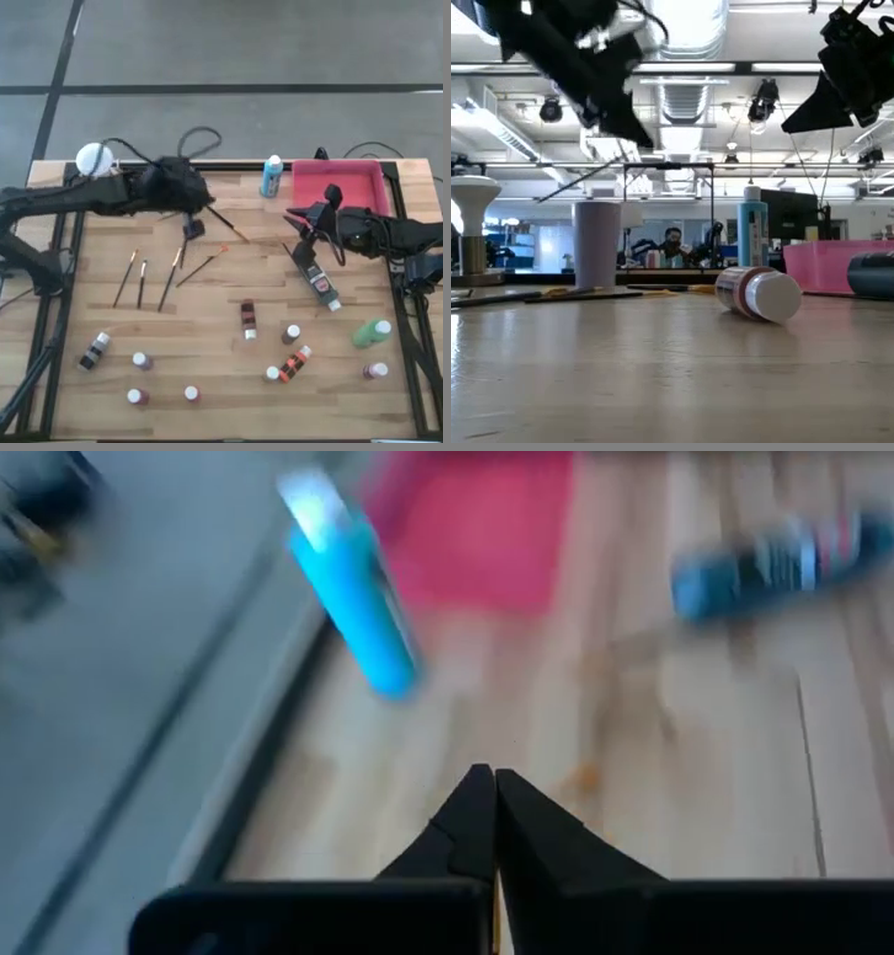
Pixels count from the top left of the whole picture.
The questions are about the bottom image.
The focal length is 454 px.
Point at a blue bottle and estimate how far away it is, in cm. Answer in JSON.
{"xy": [354, 585], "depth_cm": 26.8}
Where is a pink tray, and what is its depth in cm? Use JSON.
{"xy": [476, 528], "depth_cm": 44.8}
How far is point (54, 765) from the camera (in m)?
1.539
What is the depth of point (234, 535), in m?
2.017
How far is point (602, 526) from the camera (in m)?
0.418
